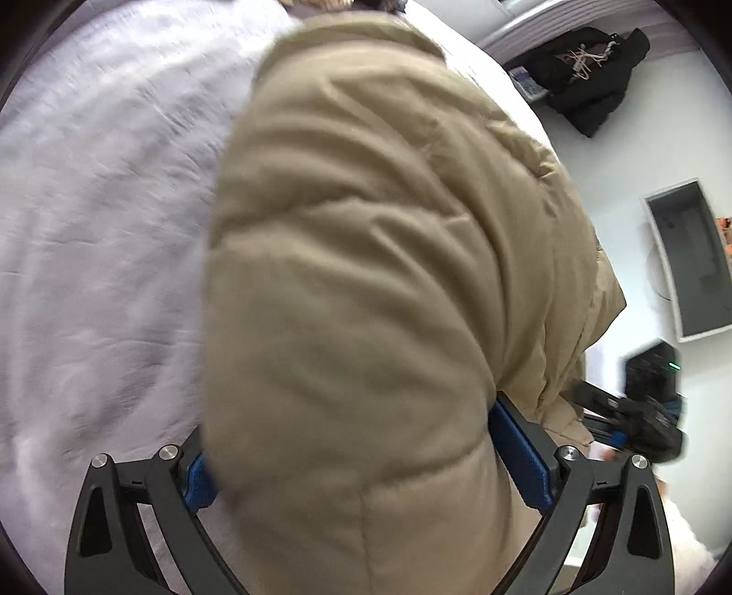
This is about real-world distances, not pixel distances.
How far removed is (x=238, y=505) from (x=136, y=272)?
0.103 meters

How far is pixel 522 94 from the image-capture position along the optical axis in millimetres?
1103

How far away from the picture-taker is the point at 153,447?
91 millimetres

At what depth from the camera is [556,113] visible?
118.3 centimetres

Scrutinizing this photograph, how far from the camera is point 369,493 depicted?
62 mm

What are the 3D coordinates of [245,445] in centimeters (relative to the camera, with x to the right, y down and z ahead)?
(-3.1, 3.3, 6.2)

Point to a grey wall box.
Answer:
(691, 255)

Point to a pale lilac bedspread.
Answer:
(91, 229)

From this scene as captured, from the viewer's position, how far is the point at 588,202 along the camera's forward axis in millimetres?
1134

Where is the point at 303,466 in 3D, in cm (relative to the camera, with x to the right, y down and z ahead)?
(-1.6, 3.7, 6.1)

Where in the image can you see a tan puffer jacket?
(366, 283)

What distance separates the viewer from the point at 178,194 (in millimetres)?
101

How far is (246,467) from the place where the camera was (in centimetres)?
6.2

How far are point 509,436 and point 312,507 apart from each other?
6.8 cm

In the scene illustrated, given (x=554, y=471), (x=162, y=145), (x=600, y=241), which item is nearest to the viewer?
(x=554, y=471)

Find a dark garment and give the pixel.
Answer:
(590,68)

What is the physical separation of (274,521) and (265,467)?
20 mm

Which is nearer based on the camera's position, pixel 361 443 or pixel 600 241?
pixel 361 443

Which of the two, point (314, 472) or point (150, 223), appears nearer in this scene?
point (314, 472)

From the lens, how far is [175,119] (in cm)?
9.7

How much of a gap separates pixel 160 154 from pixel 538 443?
7.70 inches
